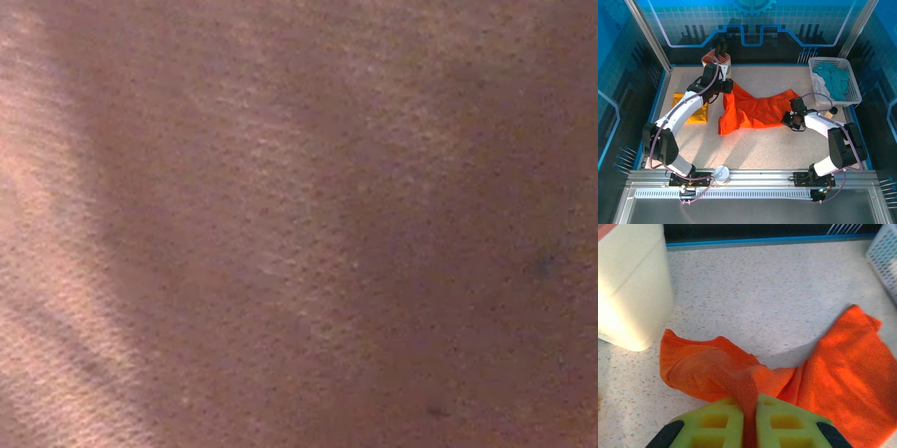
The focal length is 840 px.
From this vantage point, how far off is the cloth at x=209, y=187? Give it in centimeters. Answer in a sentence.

The depth is 11.0cm.

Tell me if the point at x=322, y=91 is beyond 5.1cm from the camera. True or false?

True.

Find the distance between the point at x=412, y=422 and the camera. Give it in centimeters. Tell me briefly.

Close to 10.4cm.

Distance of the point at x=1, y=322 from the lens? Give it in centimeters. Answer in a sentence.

The camera is 11.5cm from the point at x=1, y=322.

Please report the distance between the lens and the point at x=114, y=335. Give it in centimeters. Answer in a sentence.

It's about 11.0cm away.

